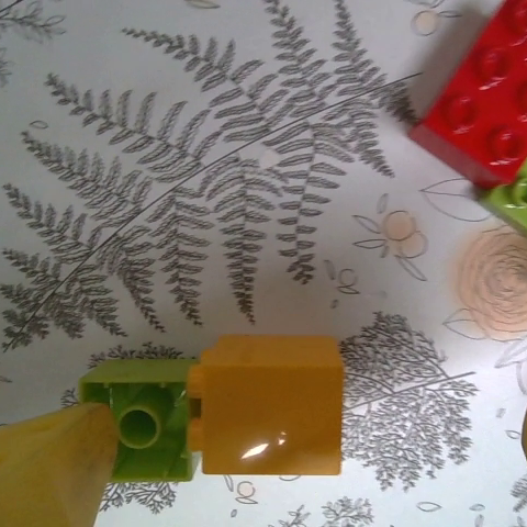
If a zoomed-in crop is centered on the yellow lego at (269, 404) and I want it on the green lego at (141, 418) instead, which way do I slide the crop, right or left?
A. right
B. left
B. left

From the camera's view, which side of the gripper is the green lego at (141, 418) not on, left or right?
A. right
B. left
A. right

